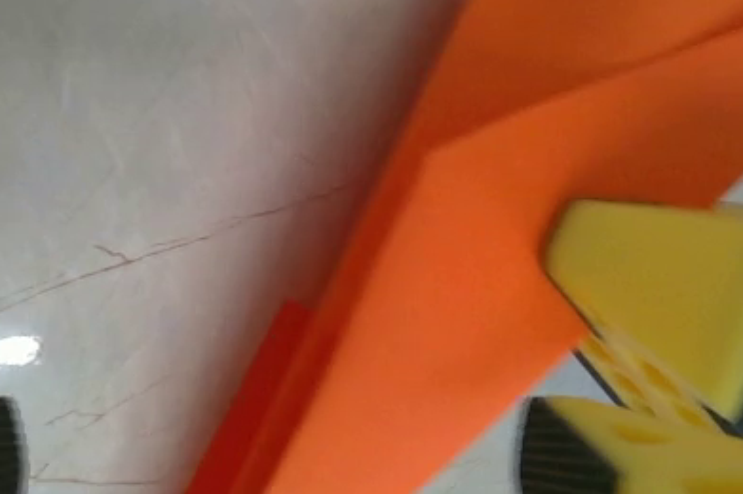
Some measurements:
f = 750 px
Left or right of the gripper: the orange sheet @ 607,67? That's right.
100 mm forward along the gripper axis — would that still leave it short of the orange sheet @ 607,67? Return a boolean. false
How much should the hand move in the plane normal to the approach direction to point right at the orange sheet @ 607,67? Move 66 mm to the right and 25 mm up.
